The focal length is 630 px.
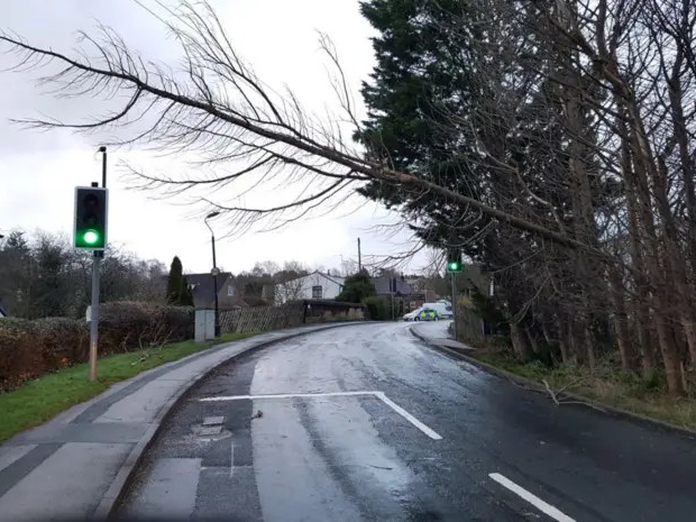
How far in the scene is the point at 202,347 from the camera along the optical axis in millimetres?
21895

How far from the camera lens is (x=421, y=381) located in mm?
14059

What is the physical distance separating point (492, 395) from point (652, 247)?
4214mm

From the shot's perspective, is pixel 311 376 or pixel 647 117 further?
pixel 311 376

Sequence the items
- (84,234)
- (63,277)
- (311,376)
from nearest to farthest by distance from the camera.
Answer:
(84,234) < (311,376) < (63,277)

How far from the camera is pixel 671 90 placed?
888 centimetres

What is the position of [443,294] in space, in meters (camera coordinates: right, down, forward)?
(4.55, 1.60, 30.06)

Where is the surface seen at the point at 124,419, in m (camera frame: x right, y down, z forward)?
(-3.20, 2.26, 9.09)

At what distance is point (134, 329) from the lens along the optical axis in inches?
853

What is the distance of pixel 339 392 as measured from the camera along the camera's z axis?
1246 centimetres

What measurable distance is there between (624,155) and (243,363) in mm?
11733

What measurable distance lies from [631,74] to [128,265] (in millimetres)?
45807

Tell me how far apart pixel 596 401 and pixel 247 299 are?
55717mm

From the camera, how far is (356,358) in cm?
1870

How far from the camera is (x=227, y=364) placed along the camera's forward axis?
57.9ft

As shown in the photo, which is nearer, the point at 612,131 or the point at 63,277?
the point at 612,131

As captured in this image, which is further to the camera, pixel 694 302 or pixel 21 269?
pixel 21 269

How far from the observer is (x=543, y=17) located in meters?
8.87

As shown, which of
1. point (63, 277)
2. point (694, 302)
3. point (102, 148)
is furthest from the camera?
point (63, 277)

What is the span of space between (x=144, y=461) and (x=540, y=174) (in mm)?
8698

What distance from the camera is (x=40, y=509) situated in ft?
16.9

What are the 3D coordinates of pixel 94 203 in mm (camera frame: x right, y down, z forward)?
(-4794, -1084, 12058)

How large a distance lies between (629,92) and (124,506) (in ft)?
26.3
